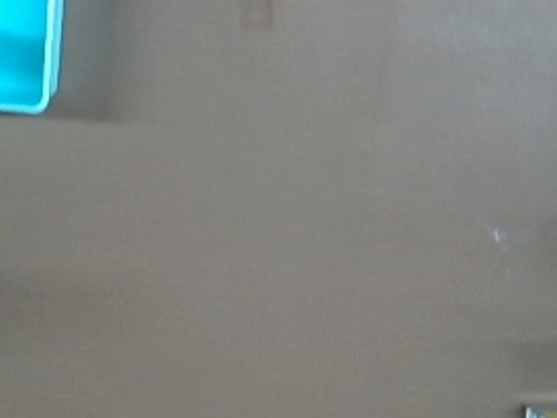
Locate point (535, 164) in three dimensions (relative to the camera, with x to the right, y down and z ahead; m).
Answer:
(0.191, -0.034, 0.593)

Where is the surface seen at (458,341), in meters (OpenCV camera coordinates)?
(0.136, 0.100, 0.610)

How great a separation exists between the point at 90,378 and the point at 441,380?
263mm

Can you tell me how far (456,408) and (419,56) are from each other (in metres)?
0.270

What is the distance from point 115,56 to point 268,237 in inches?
6.70

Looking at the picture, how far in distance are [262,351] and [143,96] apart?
20.7 centimetres

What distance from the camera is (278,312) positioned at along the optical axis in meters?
0.591

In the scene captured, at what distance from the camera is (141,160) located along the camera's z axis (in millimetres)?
562

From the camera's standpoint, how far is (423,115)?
0.578 meters

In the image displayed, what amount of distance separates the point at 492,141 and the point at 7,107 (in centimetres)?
34.3

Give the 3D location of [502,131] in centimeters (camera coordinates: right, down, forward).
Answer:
(16.6, -5.8, 58.6)

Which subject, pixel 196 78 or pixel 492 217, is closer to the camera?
pixel 196 78

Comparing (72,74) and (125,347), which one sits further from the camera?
(125,347)

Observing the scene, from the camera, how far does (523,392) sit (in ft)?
2.043

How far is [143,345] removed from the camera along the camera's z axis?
585mm

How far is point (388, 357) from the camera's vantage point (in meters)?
0.606

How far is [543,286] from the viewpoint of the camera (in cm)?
61.0

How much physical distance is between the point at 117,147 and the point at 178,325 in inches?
5.41

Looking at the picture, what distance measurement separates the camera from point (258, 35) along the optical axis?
1.824 ft

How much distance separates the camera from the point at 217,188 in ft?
1.874
